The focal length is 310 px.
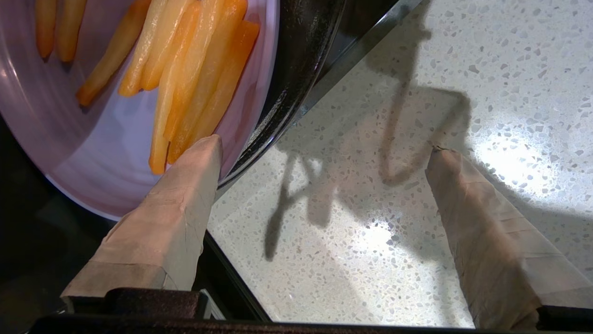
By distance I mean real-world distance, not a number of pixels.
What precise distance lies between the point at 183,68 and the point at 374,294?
0.608 ft

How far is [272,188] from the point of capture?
0.22 m

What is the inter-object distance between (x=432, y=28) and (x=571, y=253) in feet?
0.46

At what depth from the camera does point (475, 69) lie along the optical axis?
0.15m

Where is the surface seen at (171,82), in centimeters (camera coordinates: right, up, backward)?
(-5.8, 3.9, -14.0)

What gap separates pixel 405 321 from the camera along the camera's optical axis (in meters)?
0.21

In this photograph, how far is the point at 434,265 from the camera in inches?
7.45

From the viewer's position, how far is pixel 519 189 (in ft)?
0.53

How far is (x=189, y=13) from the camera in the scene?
135mm

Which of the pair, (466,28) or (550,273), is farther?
(466,28)

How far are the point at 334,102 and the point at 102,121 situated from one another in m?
0.14

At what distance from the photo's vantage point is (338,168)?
19.8cm

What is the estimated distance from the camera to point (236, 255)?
25.2cm

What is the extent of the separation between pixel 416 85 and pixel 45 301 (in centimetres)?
25.2

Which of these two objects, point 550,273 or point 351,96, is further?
point 351,96

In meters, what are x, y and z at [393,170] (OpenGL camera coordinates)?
(0.059, -0.002, -0.185)

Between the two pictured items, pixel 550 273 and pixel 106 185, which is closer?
pixel 550 273
